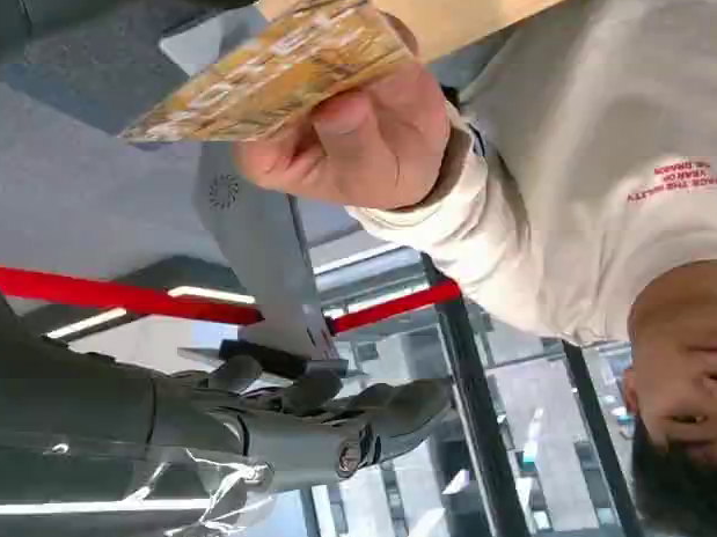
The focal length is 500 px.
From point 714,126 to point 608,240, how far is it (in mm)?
150

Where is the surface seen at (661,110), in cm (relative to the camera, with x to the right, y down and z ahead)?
(32.6, -17.1, 57.1)

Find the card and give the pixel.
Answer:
(266, 71)

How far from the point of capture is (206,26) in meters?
1.288

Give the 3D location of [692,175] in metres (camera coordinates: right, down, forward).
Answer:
(0.344, -0.097, 0.550)

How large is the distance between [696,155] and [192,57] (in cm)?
127.5

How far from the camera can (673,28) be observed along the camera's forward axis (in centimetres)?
58.2

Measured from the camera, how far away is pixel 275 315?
3.918ft

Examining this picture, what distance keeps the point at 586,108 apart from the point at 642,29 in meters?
0.099

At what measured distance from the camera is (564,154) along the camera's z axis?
0.619m

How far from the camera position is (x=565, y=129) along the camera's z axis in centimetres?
61.6

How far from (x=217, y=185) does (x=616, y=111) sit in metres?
0.939

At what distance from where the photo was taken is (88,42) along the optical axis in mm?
1283

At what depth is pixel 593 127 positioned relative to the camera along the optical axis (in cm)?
60.4

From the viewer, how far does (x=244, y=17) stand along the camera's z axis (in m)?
1.291
